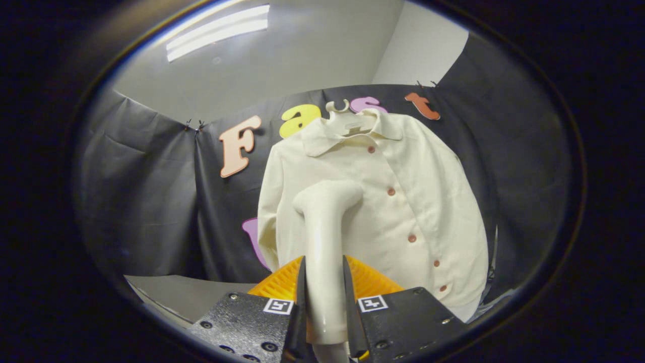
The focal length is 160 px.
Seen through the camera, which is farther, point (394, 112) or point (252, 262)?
point (394, 112)

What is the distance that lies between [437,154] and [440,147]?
24 millimetres

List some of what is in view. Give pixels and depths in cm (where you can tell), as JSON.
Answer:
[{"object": "pale hanger", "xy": [338, 107]}, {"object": "ceiling light", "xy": [216, 31]}, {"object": "cream garment steamer", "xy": [324, 237]}, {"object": "cream buttoned shirt", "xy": [403, 202], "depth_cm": 26.2}, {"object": "black cloth wall", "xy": [141, 202]}]

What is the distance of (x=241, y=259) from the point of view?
57.0 cm

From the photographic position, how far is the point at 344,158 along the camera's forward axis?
305 millimetres

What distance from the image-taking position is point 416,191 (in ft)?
0.891

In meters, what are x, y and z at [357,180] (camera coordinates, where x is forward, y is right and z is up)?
(0.286, 0.054, 0.016)

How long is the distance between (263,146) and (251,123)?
0.183 metres

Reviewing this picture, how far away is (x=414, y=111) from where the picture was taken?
775 mm

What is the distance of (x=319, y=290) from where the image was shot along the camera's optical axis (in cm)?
9.4

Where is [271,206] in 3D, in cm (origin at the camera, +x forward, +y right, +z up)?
(27.6, -9.6, -3.7)

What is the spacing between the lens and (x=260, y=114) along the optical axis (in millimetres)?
791

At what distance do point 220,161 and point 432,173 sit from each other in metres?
0.854

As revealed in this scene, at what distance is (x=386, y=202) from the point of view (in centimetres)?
26.6

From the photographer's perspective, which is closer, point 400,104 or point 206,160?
point 206,160

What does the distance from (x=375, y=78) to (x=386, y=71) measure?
0.388 metres

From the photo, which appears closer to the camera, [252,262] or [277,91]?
[252,262]

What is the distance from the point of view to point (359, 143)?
310 millimetres
